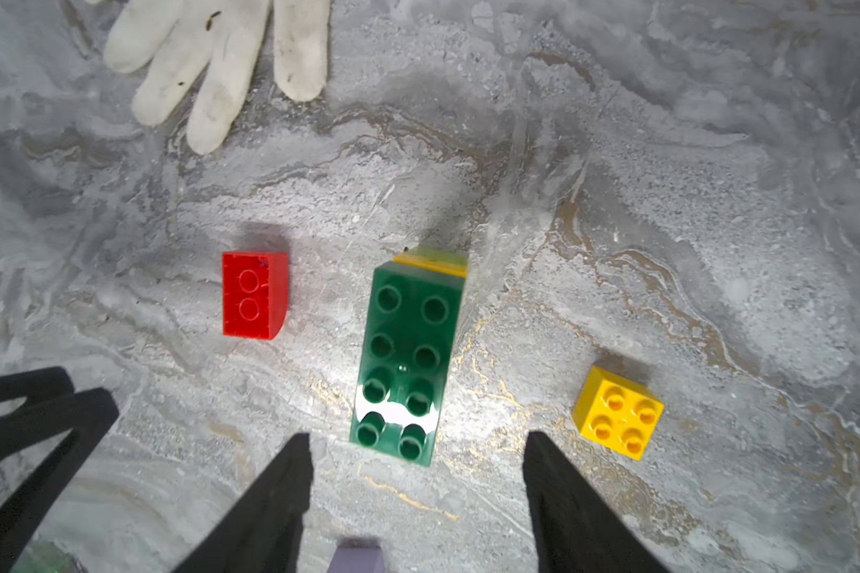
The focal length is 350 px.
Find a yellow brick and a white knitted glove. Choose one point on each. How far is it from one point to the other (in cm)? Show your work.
Yellow brick: pixel (617, 412), depth ~ 18.1 cm
White knitted glove: pixel (218, 32), depth ~ 21.8 cm
Offset in the image plane ~ 30.9 cm
Depth offset = 21.8 - 18.1 = 3.7 cm
Total distance = sqrt(offset in the image plane**2 + depth offset**2) = sqrt(30.9**2 + 3.7**2) = 31.1 cm
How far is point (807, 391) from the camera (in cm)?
18.8
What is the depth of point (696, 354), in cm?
19.4
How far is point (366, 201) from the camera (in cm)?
21.5
